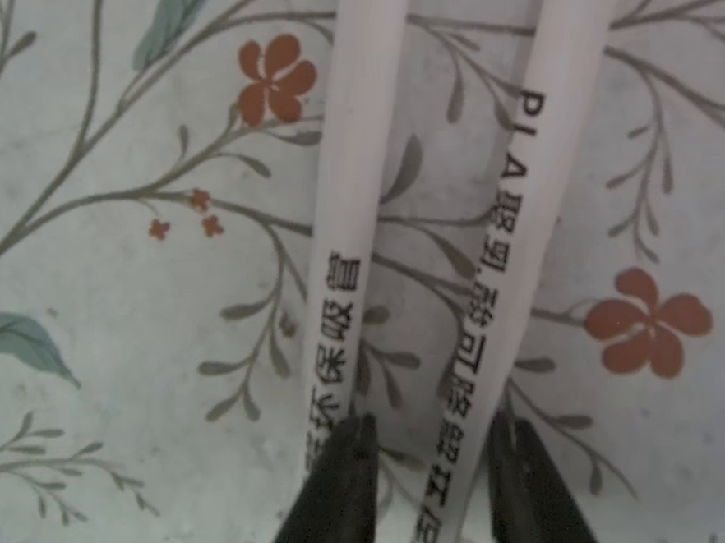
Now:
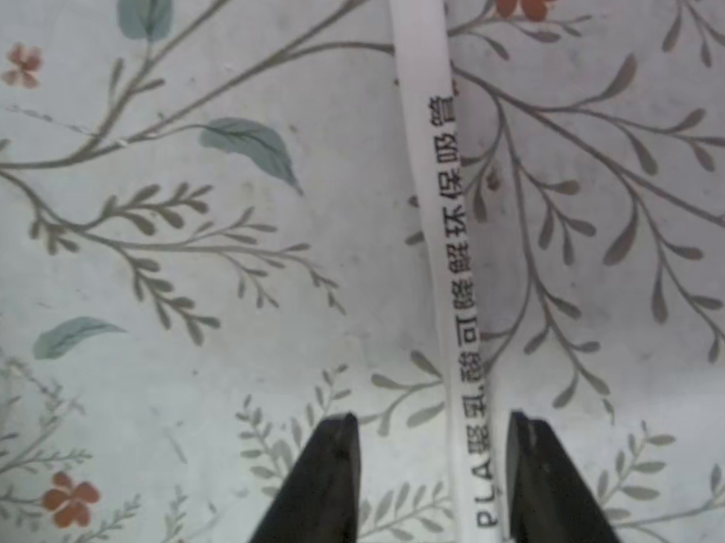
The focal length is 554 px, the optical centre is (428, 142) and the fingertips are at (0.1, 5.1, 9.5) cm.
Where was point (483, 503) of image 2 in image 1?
out of view
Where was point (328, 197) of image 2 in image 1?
[108, 384]
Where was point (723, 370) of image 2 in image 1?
[612, 500]
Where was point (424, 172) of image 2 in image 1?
[206, 332]
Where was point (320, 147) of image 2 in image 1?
[85, 327]
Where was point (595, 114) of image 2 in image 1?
[387, 219]
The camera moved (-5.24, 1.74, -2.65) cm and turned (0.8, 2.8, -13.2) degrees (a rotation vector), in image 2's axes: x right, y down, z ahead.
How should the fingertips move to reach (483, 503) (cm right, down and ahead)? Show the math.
Match in image 1: out of view, so can't triangulate
Estimated depth ≈ 12.8 cm
Right of the camera ≈ 1.3 cm
Down from the camera ≈ 7.8 cm
Offset = (right, down, depth) - fingertips = (1.3, 7.8, 12.8) - (0.1, 5.1, 9.5) = (1.2, 2.7, 3.3) cm
Between the fingers? no
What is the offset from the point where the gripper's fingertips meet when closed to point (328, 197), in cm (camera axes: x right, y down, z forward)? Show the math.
Match in image 1: (108, 384)
Lens distortion: small
Without the rotation = (108, 384) rotated by (-0.8, -2.8, 13.2) degrees = (19, 315)
Parallax in x = 19 - 328 = -309 px
Pixels from centre = 19 - 428 = -409 px
Depth = (focal length × move right - pixels from centre × move ahead) / parallax = (554 × (-5.24) - (-409) × (-2.65)) / (-309) = (-2902.96 - 1083.85) / (-309) = -3986.81 / (-309) = 12.9 cm
Right of the camera = (x - centre x) × depth / focal length = (328 - 428) × 12.9 / 554 = -2.3 cm
Down from the camera = (y - centre y) × depth / focal length = (197 - 142) × 12.9 / 554 = 1.3 cm
Offset = (right, down, depth) - fingertips = (-2.3, 1.3, 12.9) - (0.1, 5.1, 9.5) = (-2.4, -3.8, 3.4) cm
Between the fingers? no
